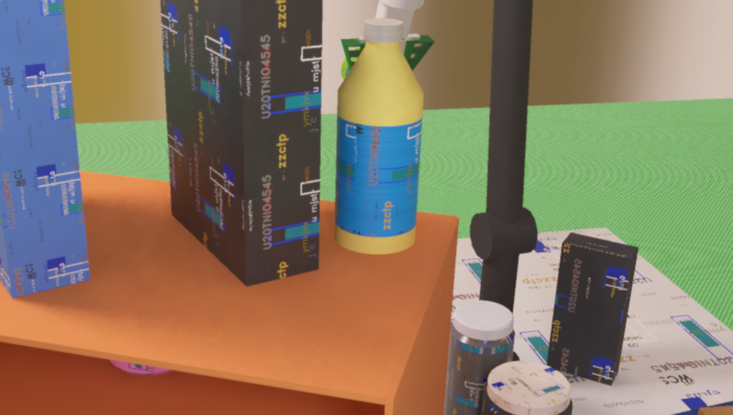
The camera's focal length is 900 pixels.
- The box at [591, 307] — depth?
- approximately 104.9 centimeters
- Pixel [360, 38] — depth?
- approximately 122.2 centimeters
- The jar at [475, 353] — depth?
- approximately 92.7 centimeters
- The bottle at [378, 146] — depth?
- approximately 69.5 centimeters
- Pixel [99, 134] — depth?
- approximately 480.4 centimeters
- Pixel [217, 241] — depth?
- approximately 70.4 centimeters
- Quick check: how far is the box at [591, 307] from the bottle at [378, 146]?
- approximately 46.5 centimeters
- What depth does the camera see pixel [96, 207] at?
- approximately 80.0 centimeters
